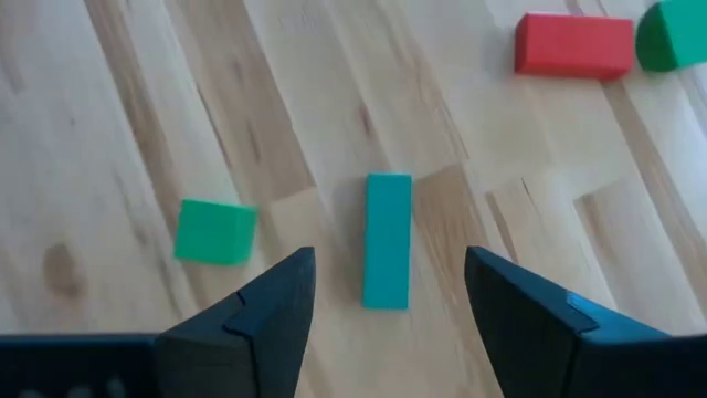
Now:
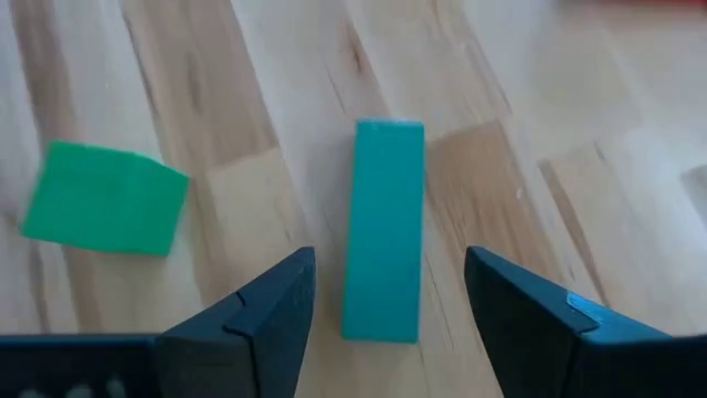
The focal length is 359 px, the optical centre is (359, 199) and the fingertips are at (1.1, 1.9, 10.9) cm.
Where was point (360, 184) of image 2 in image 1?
[372, 215]
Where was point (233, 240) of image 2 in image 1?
[289, 249]
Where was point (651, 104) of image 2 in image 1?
[559, 150]
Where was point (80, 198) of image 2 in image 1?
[207, 235]
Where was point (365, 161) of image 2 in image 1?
[374, 200]
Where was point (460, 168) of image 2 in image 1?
[434, 197]
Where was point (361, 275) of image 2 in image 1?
[374, 272]
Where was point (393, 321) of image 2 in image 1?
[393, 296]
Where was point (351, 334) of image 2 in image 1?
[368, 305]
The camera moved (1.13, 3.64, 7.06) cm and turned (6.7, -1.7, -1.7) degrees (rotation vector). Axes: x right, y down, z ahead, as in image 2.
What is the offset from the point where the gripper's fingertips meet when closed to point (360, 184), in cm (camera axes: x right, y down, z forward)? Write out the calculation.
Match in image 1: (372, 215)
Lens distortion: small
With the camera's turn undone = (372, 215) rotated by (-6.7, 1.7, 1.7) degrees = (382, 258)
Parallax in y = 258 - 184 = 74 px
Pixels from centre = 258 - 199 = 59 px
Depth = (focal length * move down - pixels from centre * move ahead) / parallax = (359 * 3.64 - 59 * 7.06) / 74 = (1306.76 - 416.54) / 74 = 890.22 / 74 = 12.0 cm
Right of the camera = (x - centre x) * depth / focal length = (360 - 359) * 12.0 / 359 = 0.0 cm
Down from the camera = (y - centre y) * depth / focal length = (184 - 199) * 12.0 / 359 = -0.5 cm
From the fingertips = (right, down, depth) - fingertips = (0.0, -0.5, 12.0) - (1.1, 1.9, 10.9) = (-1.1, -2.4, 1.1) cm
Is that point where the fingertips would close? no
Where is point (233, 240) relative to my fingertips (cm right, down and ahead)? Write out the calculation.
Match in image 1: (289, 249)
Lens distortion: small
With the camera's turn undone = (289, 249) rotated by (-6.7, 1.7, 1.7) degrees = (296, 290)
Parallax in x = 296 - 233 = 63 px
Pixels from centre = 296 - 359 = -63 px
Depth = (focal length * move right - pixels from centre * move ahead) / parallax = (359 * 1.13 - (-63) * 7.06) / 63 = (405.67 - (-444.78)) / 63 = 850.45 / 63 = 13.5 cm
Right of the camera = (x - centre x) * depth / focal length = (233 - 359) * 13.5 / 359 = -4.7 cm
Down from the camera = (y - centre y) * depth / focal length = (240 - 199) * 13.5 / 359 = 1.5 cm
From the fingertips = (right, down, depth) - fingertips = (-4.7, 1.5, 13.5) - (1.1, 1.9, 10.9) = (-5.8, -0.4, 2.6) cm
Is that point where the fingertips would close? no
